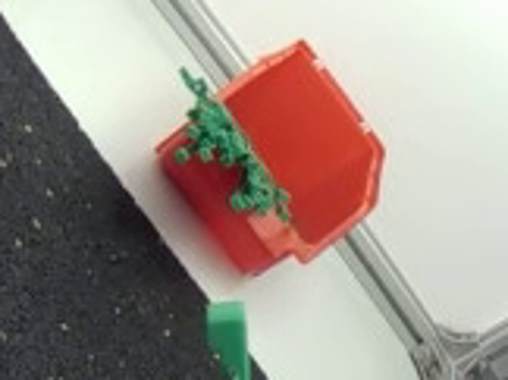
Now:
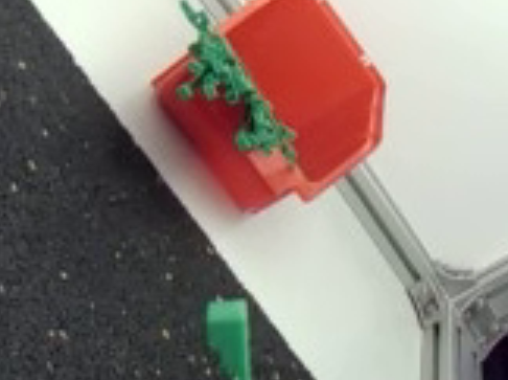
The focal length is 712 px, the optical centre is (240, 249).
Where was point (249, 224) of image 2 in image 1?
[249, 286]
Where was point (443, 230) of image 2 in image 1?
[445, 293]
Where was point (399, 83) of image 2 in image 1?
[397, 148]
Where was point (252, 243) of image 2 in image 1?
[252, 304]
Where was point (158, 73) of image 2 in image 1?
[161, 140]
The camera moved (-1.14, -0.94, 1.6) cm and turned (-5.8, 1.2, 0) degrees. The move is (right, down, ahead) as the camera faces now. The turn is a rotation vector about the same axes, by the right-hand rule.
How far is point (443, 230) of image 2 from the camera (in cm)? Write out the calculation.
Same point in image 1: (445, 293)
Lens distortion: too large to triangulate
Estimated depth ≈ 84.3 cm
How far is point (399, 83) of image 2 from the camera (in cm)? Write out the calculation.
Same point in image 1: (397, 148)
Lens distortion: too large to triangulate
Estimated depth ≈ 78.6 cm
